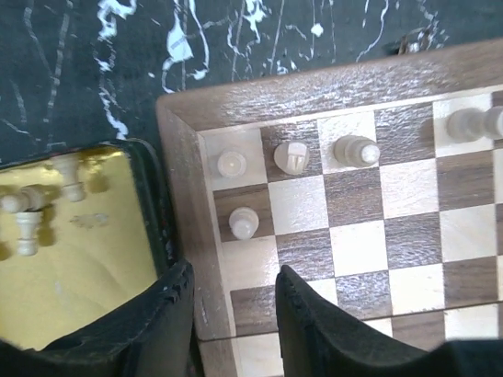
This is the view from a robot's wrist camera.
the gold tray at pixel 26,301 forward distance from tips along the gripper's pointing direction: 5 cm
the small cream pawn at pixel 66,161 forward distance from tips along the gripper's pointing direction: 8 cm
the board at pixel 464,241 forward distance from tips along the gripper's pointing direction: 5 cm
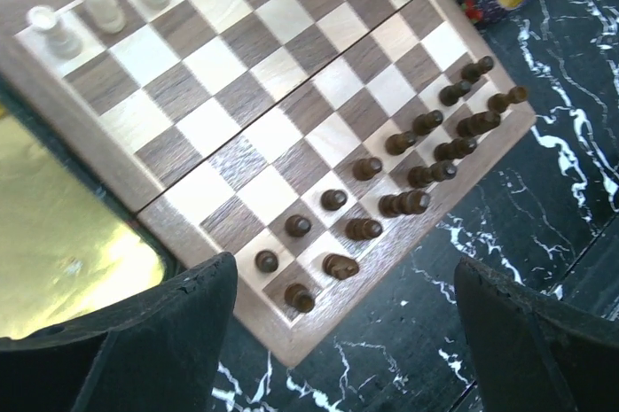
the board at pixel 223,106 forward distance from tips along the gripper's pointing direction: 14 cm
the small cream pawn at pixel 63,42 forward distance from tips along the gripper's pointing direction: 14 cm
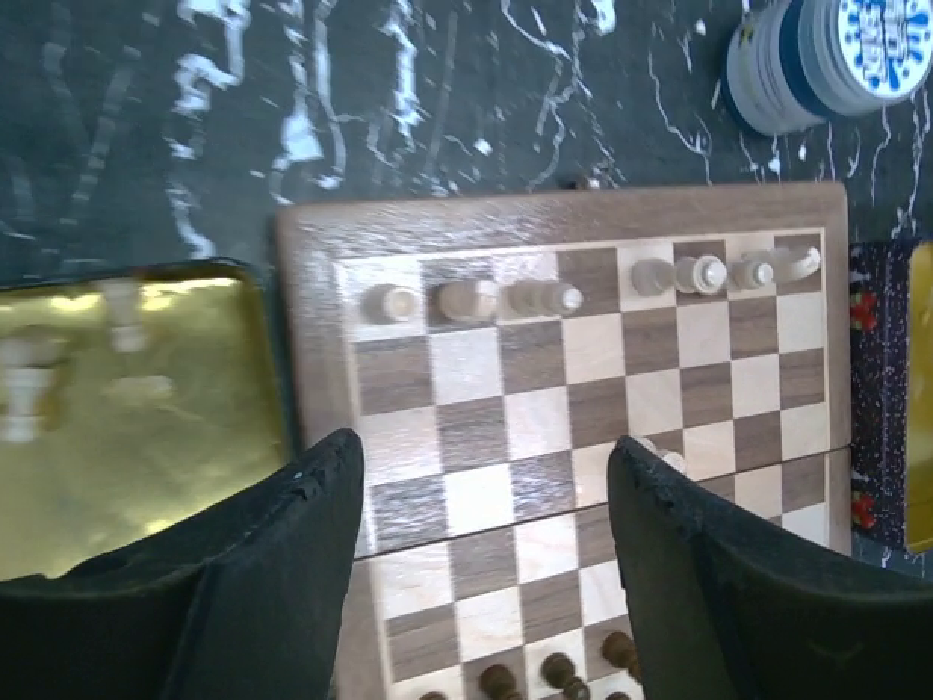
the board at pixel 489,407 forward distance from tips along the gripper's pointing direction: 9 cm
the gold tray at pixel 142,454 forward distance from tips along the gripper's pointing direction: 6 cm
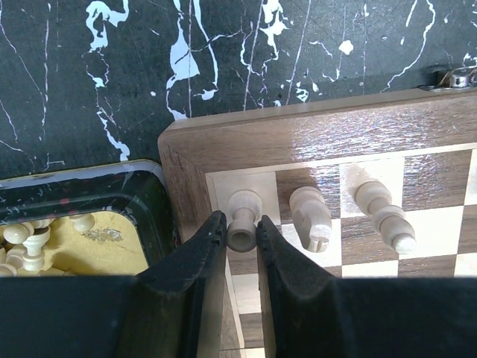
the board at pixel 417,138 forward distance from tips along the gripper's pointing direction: 3 cm
